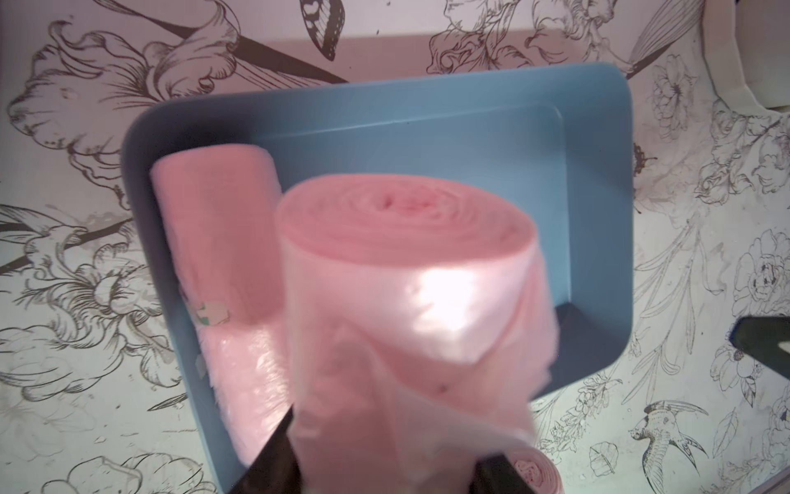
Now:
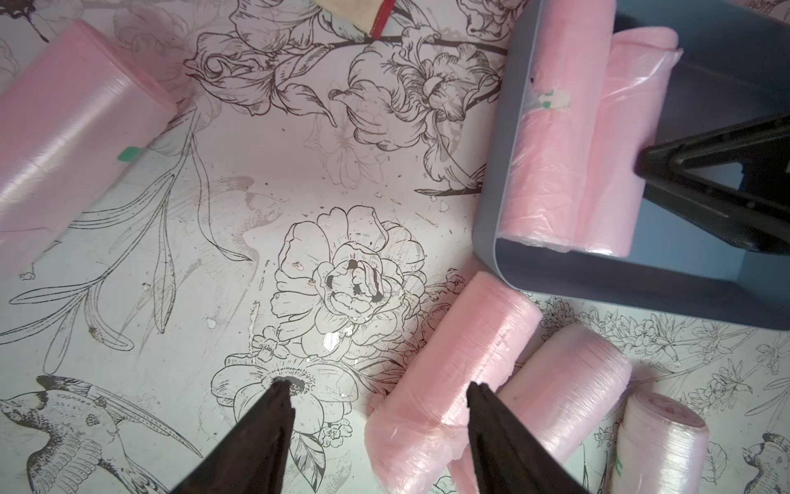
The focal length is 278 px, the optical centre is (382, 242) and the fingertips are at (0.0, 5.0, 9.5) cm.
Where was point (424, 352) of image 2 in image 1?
out of view
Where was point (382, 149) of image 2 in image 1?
[76, 391]
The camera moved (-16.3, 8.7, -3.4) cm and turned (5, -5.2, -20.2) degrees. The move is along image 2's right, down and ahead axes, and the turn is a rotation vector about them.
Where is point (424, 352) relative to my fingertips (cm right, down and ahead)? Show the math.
In image 1: out of view, so can't triangulate
Estimated depth ≈ 18.7 cm
Right of the camera ≈ 2.8 cm
Down from the camera ≈ 7.0 cm
Offset = (right, down, depth) − fingertips = (2.8, 7.0, 18.7) − (0.0, 5.0, 9.5) = (2.8, 2.0, 9.2) cm
Would the fingertips close on that exact spot? no
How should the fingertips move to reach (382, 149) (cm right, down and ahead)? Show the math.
In image 1: (76, 391)
Lens distortion: small
Corrected for the turn = (76, 391) rotated by (-5, 5.2, 20.2) degrees = (85, 301)
Disparity in x = 85 − 382 = -297 px
Pixels from centre = 85 − 382 = -297 px
Depth = (focal length × move right − pixels from centre × move ahead) ÷ disparity = (278 × (-16.3) − (-297) × (-3.4)) ÷ (-297) = (-4531.4 − 1009.8) ÷ (-297) = -5541.2 ÷ (-297) = 18.7 cm
Right of the camera ≈ 0.0 cm
Down from the camera ≈ -5.9 cm
Offset = (right, down, depth) − fingertips = (0.0, -5.9, 18.7) − (0.0, 5.0, 9.5) = (0.0, -10.9, 9.2) cm
Would the fingertips close on that exact spot? no
